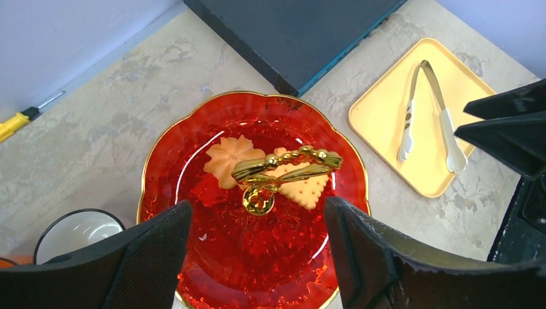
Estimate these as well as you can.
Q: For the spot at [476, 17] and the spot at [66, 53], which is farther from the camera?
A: the spot at [476, 17]
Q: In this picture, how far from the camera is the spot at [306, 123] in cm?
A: 21.3 centimetres
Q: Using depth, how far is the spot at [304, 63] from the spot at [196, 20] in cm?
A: 22.2 centimetres
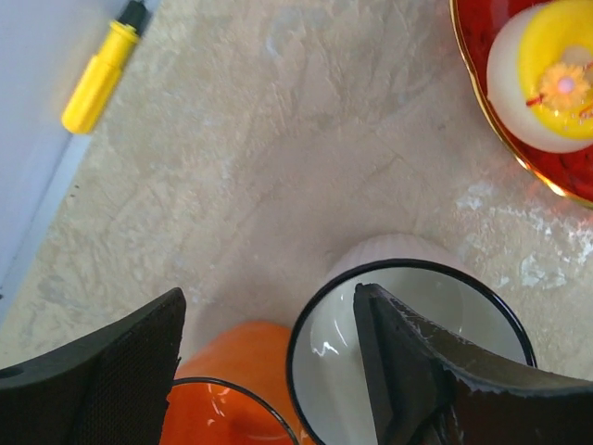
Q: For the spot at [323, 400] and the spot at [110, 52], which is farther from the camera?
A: the spot at [110, 52]
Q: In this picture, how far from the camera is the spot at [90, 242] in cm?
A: 27.7 centimetres
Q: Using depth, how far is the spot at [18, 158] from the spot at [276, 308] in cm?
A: 20.2 centimetres
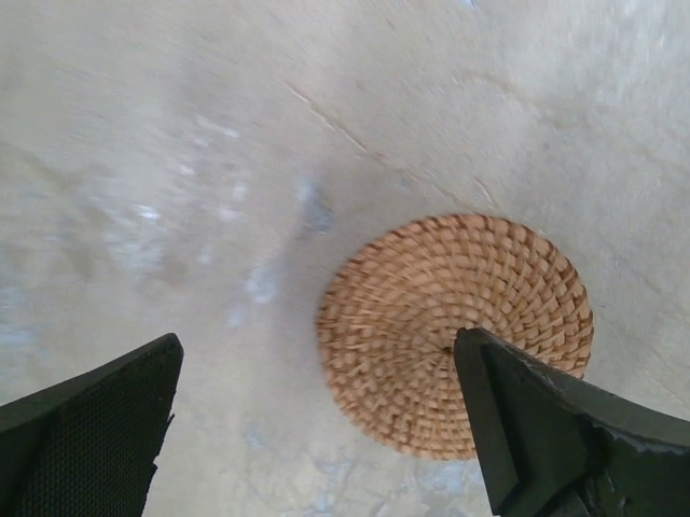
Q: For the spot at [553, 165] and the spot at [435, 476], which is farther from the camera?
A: the spot at [435, 476]
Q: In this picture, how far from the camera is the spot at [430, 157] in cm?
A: 16.5 centimetres
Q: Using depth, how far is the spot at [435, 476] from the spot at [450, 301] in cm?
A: 8.7 centimetres
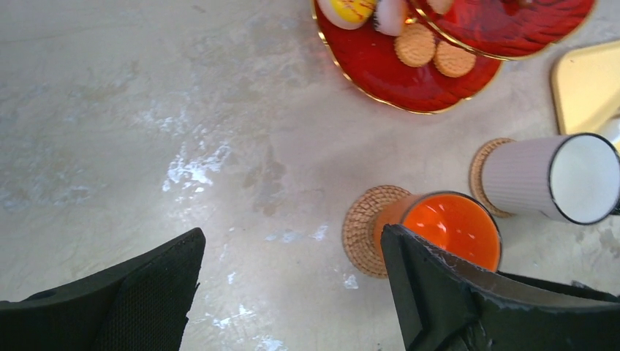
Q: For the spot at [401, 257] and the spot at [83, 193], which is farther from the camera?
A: the spot at [83, 193]
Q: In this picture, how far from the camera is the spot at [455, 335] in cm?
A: 7.8 centimetres
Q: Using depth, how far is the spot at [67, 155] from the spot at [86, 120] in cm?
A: 3.8 centimetres
